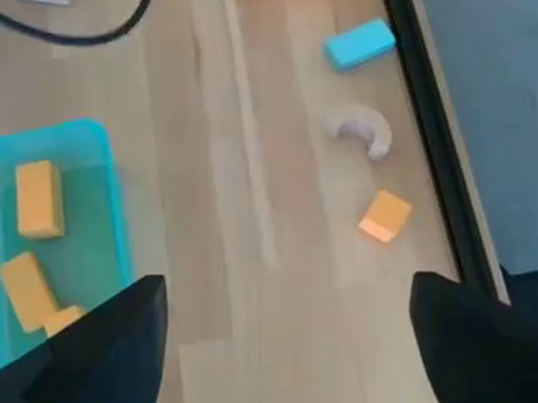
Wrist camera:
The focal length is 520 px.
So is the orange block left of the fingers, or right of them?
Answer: right
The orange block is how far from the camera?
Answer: 42.2 cm
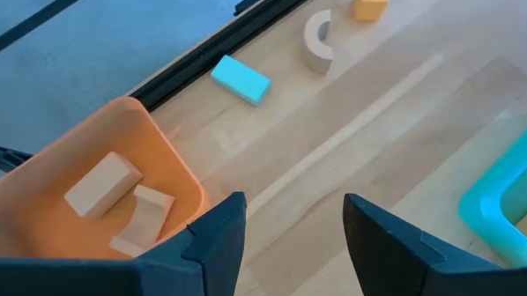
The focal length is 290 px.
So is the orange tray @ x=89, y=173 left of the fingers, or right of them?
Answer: left
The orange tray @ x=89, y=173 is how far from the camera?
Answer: 27.1 cm
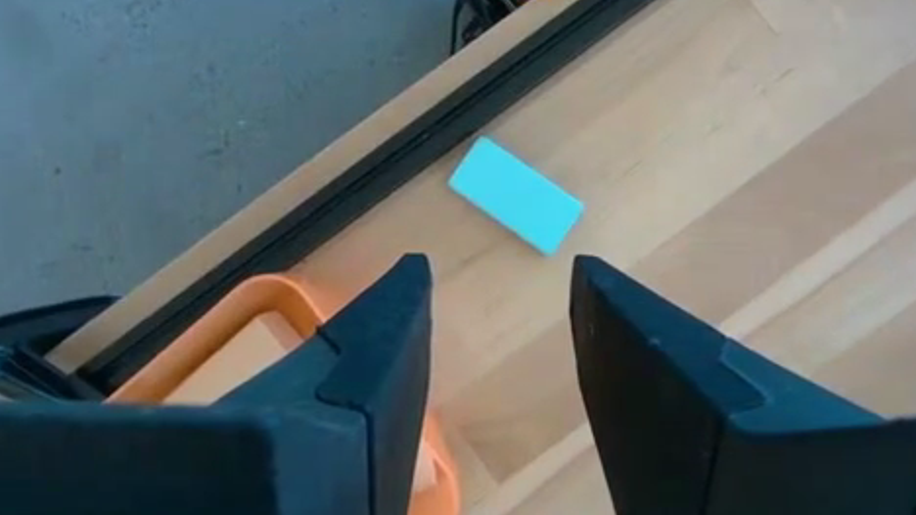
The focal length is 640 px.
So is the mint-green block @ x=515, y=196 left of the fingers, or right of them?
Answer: right
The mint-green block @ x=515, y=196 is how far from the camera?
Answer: 30.6 cm
